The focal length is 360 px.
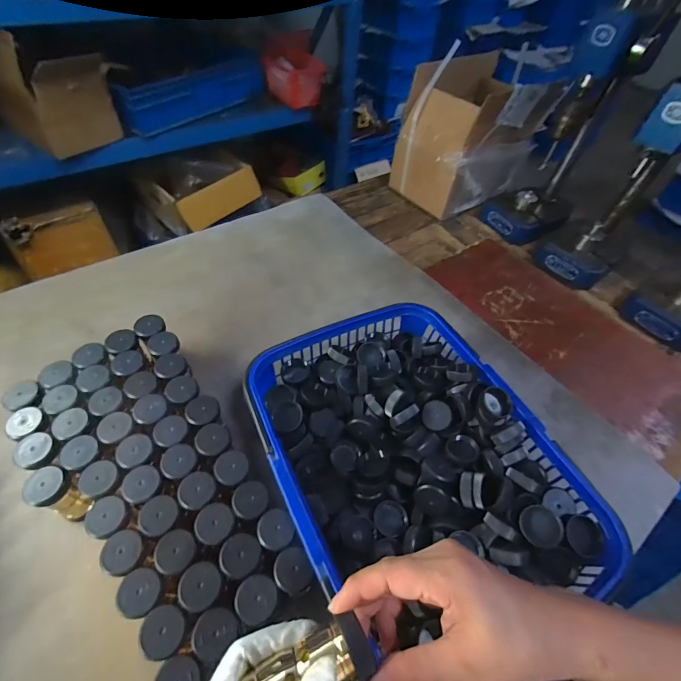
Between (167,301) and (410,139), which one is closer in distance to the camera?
(167,301)

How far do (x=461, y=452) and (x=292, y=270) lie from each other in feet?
1.27

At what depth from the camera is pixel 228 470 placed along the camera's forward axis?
1.167ft

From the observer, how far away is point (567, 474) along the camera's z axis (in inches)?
14.18

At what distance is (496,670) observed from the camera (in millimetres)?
194

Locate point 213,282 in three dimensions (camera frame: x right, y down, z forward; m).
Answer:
(-0.206, -0.095, 0.593)

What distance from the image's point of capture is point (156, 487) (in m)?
0.34

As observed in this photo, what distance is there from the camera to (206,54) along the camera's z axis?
1.21m

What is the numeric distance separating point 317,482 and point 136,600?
179mm

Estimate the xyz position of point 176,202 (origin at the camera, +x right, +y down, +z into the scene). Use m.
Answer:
(-0.518, -0.436, 1.150)

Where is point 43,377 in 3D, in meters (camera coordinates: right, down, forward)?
(-0.323, 0.040, 0.396)

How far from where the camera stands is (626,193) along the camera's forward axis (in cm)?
65.1

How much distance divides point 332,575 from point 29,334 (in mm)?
511

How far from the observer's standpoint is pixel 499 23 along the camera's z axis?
1.67m

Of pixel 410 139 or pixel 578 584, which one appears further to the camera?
pixel 410 139

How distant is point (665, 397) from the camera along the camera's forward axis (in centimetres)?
52.5

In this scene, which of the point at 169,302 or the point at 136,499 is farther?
the point at 169,302

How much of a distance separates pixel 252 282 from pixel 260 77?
885 millimetres

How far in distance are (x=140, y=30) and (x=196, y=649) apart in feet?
5.00

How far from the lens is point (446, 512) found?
1.176 ft

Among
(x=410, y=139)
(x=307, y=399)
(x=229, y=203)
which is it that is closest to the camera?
(x=307, y=399)

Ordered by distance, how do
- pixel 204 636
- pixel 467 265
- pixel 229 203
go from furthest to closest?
pixel 229 203
pixel 467 265
pixel 204 636

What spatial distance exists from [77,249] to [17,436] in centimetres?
96.0
